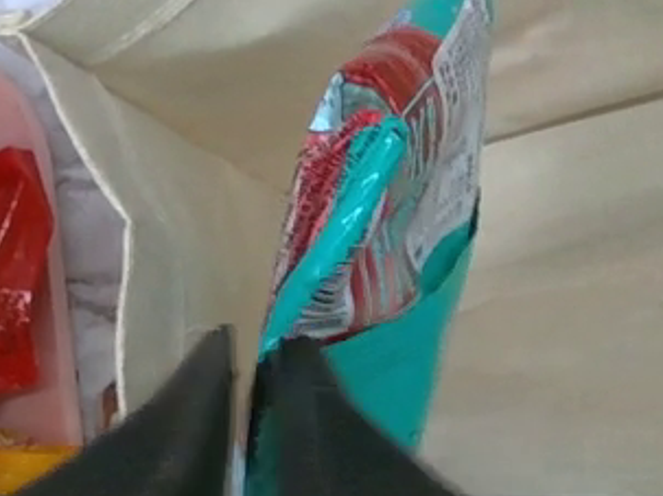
Checking: how far is the spot at (572, 411) from my camera right now? Answer: approx. 286 millimetres
what is distance of the spot at (182, 213) to the camera Answer: approx. 275 millimetres
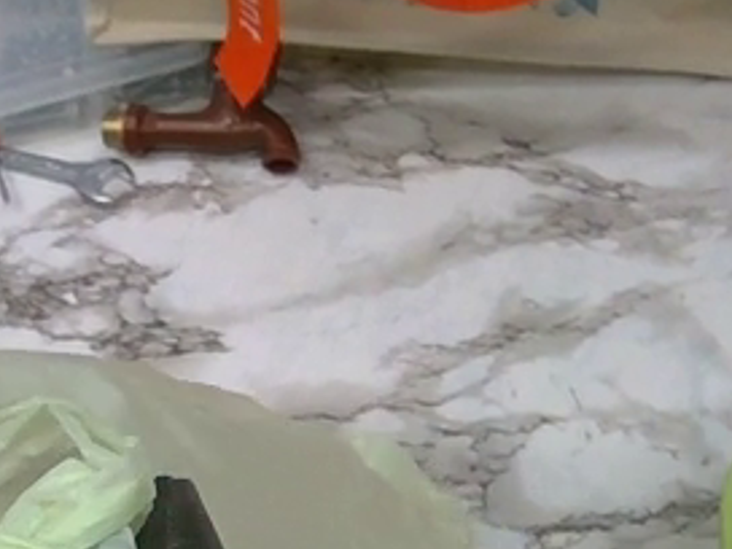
Checking: how far is the spot at (566, 491) from my camera right now? Answer: approx. 457 millimetres
what is distance of the spot at (20, 146) to the camera Answer: approx. 586 millimetres
